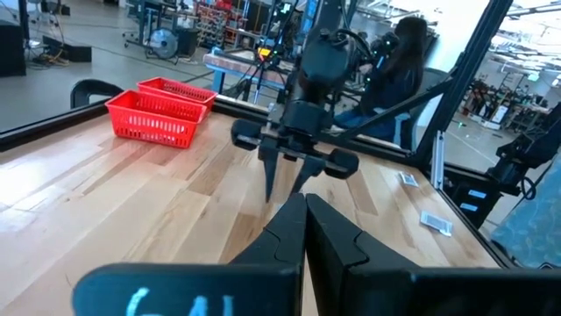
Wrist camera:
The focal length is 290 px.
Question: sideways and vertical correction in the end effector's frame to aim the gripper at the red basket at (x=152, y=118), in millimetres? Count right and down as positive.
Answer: (-233, 41)

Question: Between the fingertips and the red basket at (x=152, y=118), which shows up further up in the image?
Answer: the red basket at (x=152, y=118)

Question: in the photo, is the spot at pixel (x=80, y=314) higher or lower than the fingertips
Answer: lower

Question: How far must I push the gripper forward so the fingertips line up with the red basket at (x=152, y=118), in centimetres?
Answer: 38.1

